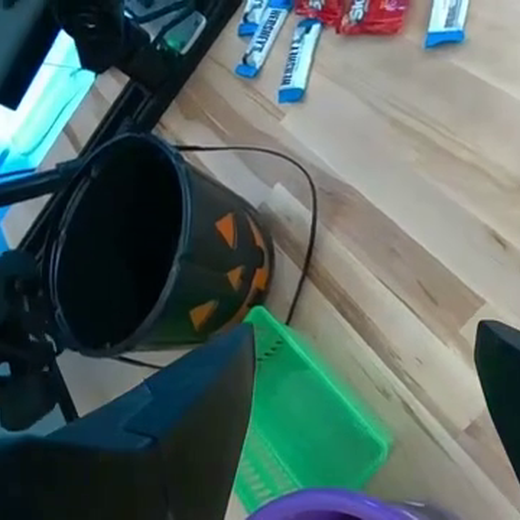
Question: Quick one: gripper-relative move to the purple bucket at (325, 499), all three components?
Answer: Left 1.2 cm, then down 13.6 cm, then forward 7.9 cm.

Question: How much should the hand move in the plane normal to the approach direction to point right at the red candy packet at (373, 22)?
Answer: Right 3.1 cm, then up 11.3 cm.

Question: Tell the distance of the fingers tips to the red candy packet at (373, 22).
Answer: Roughly 41.7 cm.

